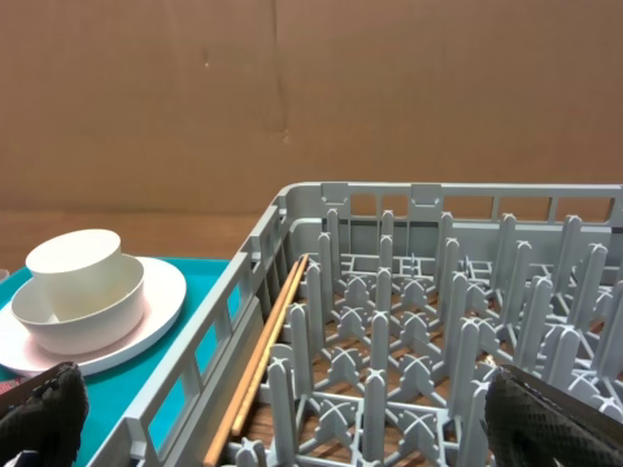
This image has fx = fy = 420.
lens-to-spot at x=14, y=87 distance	63.1 cm
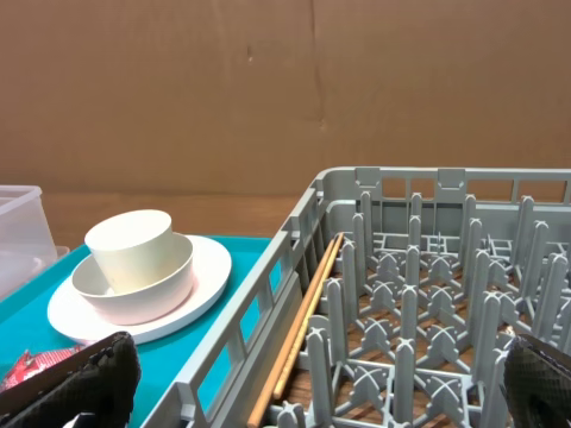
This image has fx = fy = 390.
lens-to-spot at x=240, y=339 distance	25.1 cm
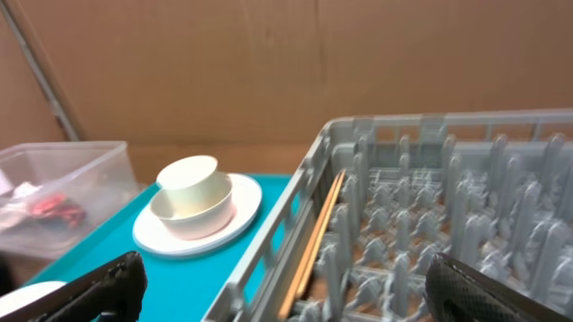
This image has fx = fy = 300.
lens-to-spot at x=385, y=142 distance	44.4 cm
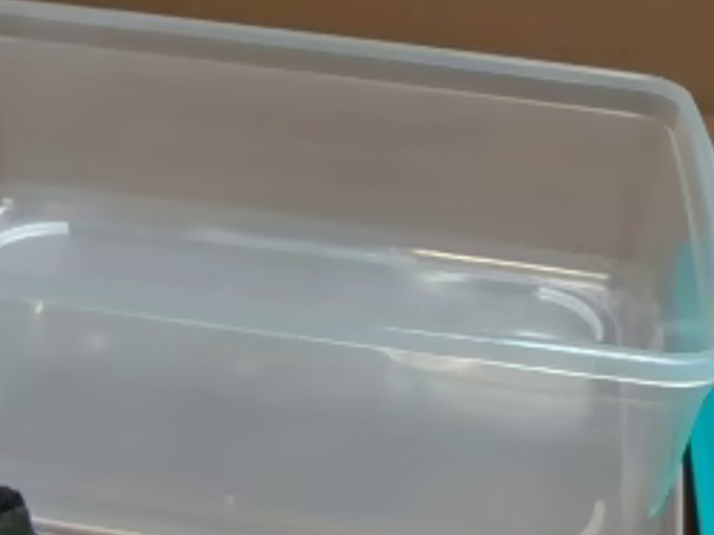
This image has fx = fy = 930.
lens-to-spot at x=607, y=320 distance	38.7 cm
